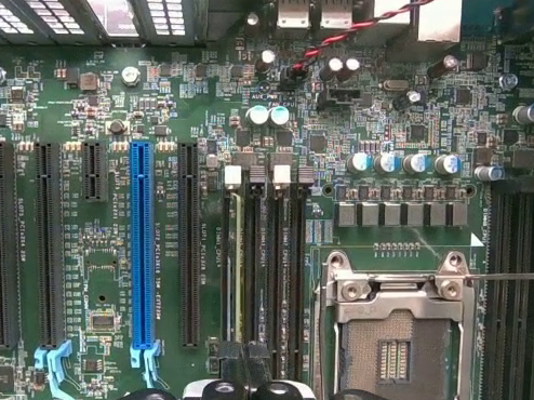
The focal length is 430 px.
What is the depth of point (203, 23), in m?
0.164
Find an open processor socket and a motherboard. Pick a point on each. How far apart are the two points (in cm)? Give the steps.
Open processor socket: at (398, 348), depth ≈ 19.7 cm
Motherboard: at (102, 381), depth ≈ 19.6 cm
Difference in the image plane ≈ 13.8 cm
Depth difference = 19.7 - 19.6 = 0.1 cm
Total distance = sqrt(difference in the image plane^2 + depth difference^2) = sqrt(13.8^2 + 0.1^2) = 13.8 cm
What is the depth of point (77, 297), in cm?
19.3
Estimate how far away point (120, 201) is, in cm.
19.1
